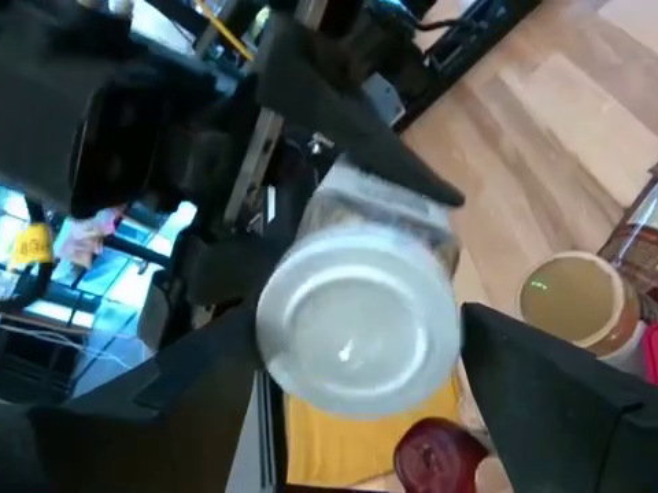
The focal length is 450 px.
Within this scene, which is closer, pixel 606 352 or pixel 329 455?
pixel 606 352

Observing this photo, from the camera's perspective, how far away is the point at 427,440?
0.33m

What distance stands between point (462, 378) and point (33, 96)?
0.38 metres

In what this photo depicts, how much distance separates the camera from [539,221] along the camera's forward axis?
0.41 meters

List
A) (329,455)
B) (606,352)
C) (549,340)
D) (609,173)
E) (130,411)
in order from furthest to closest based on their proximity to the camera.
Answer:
(329,455), (609,173), (606,352), (549,340), (130,411)

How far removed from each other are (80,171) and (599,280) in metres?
0.25

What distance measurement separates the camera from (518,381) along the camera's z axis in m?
0.08

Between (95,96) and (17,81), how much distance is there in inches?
0.96

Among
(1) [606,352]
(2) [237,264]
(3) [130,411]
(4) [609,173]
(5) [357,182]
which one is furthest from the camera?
(4) [609,173]

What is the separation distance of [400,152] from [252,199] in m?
0.07

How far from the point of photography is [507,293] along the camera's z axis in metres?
0.40

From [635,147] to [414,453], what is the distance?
11.95 inches

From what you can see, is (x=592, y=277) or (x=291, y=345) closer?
(x=291, y=345)

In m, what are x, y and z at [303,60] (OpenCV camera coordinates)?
(-0.009, -0.062, 0.149)

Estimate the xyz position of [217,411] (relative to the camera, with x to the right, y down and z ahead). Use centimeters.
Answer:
(-1.8, 2.7, 7.1)

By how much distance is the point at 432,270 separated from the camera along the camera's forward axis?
0.09m

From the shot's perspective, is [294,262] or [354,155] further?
[354,155]

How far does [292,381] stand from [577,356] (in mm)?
55

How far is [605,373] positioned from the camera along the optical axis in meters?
0.07

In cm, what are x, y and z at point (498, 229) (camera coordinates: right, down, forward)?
(16.5, -1.7, 43.8)

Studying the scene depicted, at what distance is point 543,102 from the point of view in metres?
0.46

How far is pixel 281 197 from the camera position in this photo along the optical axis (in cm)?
45.6

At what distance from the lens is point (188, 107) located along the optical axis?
0.569ft
